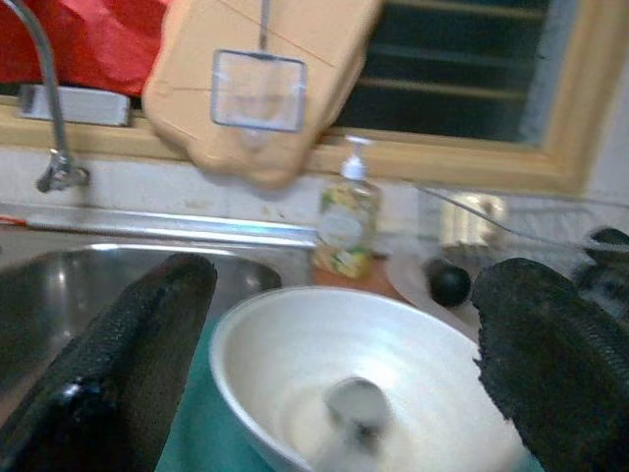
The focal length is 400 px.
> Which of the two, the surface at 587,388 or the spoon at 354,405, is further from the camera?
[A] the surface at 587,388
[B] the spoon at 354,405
[B] the spoon at 354,405
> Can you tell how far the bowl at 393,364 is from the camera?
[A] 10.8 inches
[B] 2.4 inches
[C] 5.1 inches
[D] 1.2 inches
[A] 10.8 inches
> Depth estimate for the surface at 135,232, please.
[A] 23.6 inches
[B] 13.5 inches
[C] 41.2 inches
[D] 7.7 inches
[A] 23.6 inches
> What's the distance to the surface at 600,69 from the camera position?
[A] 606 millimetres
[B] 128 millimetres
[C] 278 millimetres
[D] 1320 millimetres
[A] 606 millimetres
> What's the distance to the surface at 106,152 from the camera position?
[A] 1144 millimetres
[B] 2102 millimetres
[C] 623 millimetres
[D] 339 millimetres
[C] 623 millimetres
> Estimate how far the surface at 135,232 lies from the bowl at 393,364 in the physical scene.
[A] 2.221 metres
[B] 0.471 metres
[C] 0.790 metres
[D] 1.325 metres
[B] 0.471 metres
